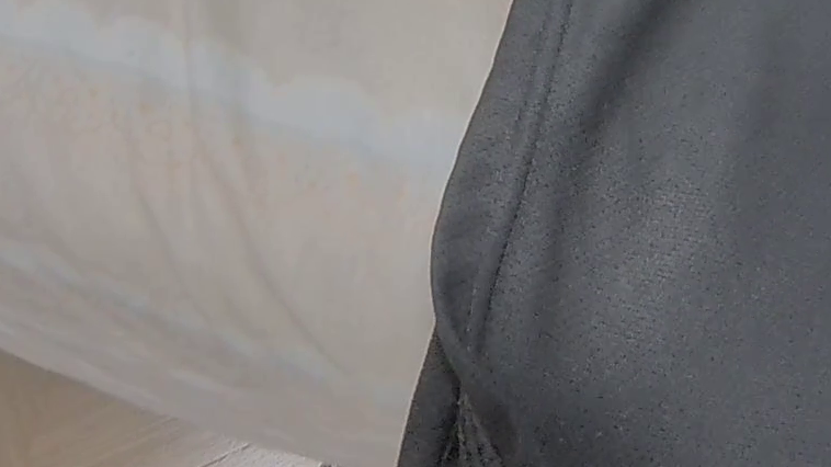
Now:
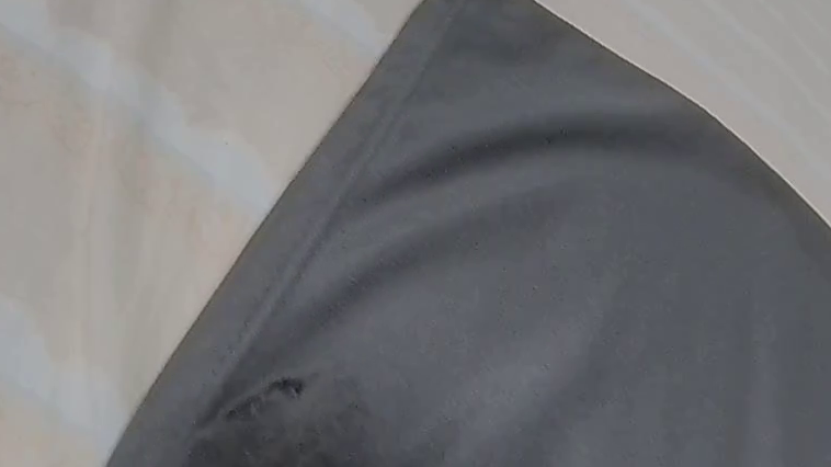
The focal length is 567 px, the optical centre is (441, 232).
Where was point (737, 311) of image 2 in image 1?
out of view
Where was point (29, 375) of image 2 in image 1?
out of view
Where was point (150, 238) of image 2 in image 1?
out of view
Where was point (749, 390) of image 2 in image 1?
out of view
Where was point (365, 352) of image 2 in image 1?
out of view
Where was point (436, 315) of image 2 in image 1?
out of view
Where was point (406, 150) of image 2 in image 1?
out of view
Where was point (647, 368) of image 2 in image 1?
out of view
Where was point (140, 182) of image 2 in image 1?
out of view
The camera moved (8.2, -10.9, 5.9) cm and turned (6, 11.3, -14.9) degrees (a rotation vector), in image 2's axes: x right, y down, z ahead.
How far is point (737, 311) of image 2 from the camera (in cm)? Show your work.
In image 1: out of view, so can't triangulate
Estimated depth ~ 21.6 cm
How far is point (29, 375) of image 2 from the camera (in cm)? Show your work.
In image 1: out of view, so can't triangulate
Estimated depth ~ 11.1 cm
